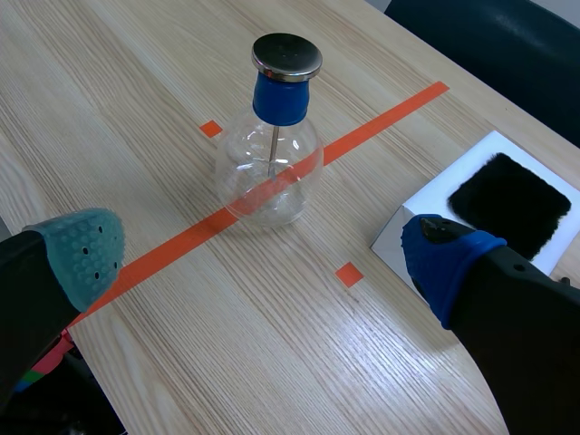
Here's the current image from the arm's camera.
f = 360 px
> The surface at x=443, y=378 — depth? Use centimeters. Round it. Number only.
29
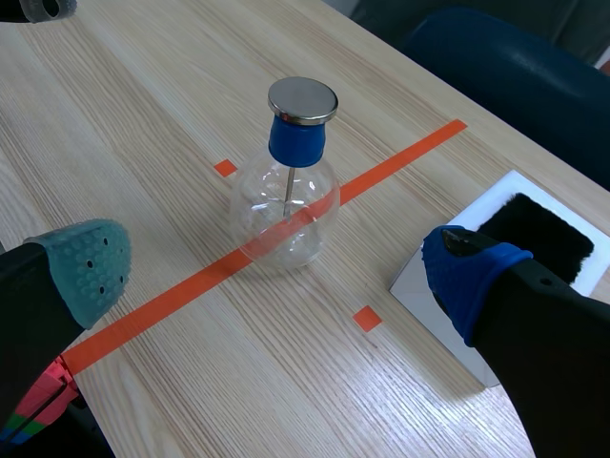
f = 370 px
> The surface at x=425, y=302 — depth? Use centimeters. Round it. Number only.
32
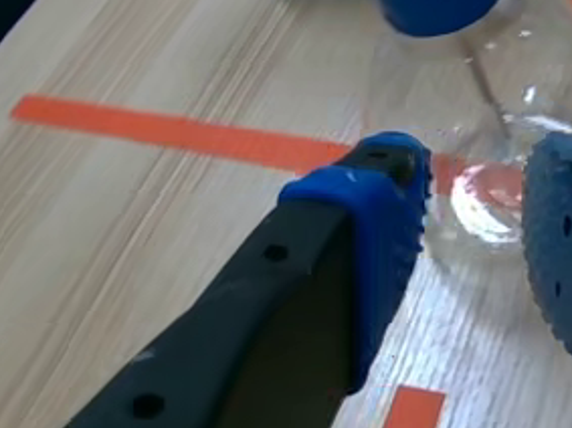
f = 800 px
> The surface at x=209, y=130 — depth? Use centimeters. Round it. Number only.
43
